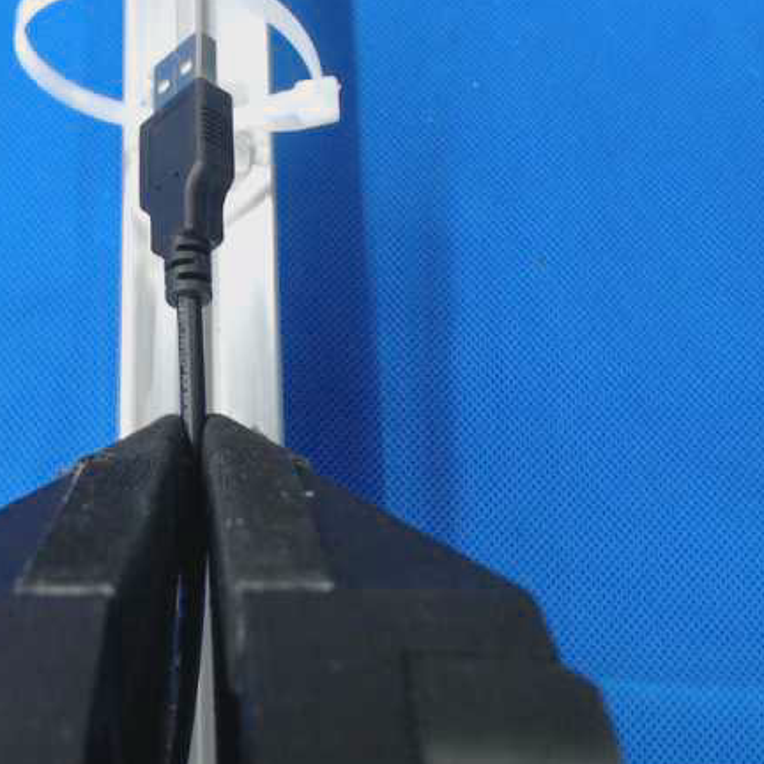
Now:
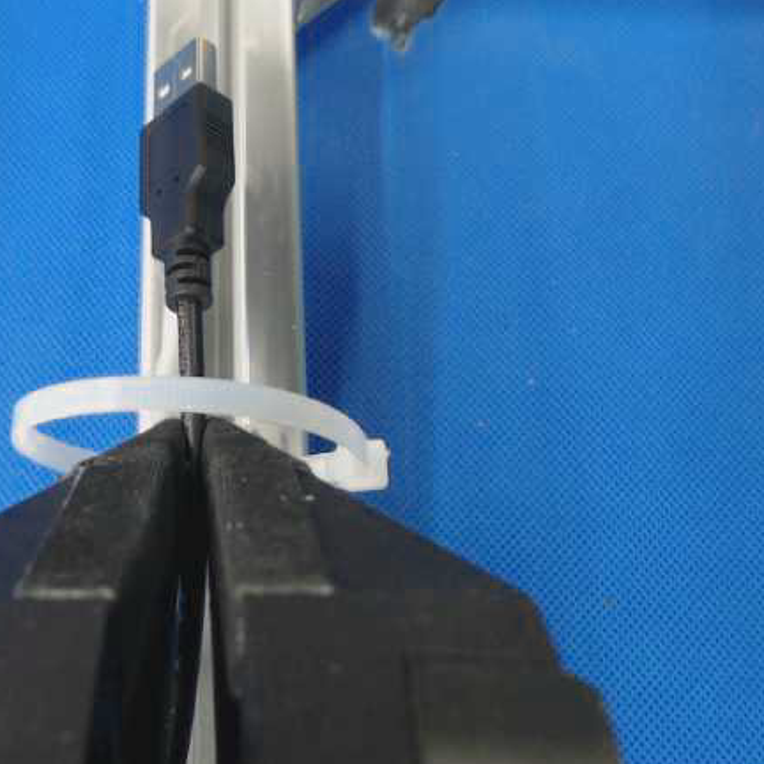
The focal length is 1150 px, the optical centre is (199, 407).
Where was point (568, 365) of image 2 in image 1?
[507, 71]
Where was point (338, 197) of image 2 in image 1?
out of view
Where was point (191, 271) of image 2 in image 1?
moved
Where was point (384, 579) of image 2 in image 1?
on the gripper
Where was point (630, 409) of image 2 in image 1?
[561, 107]
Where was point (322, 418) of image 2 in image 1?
[276, 12]
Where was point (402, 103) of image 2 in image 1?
out of view
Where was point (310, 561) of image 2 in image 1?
on the gripper
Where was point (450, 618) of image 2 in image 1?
on the gripper
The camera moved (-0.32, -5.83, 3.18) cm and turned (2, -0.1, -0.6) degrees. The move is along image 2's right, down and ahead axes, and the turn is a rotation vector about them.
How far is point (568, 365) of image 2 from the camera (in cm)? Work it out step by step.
Same point in image 1: (507, 71)
Lens distortion: small
Corrected for the turn = (507, 71) rotated by (-2, 0.1, 0.6) degrees = (509, 117)
Disparity in y = 117 − 365 = -248 px
Pixels from centre = 117 − 407 = -290 px
Depth = (focal length × move down − pixels from centre × move ahead) ÷ disparity = (1150 × (-5.83) − (-290) × 3.18) ÷ (-248) = (-6704.5 − (-922.2)) ÷ (-248) = -5782.3 ÷ (-248) = 23.3 cm
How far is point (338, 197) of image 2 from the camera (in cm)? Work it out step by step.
Same point in image 1: out of view, so can't triangulate
Depth by eye ≈ 24.7 cm
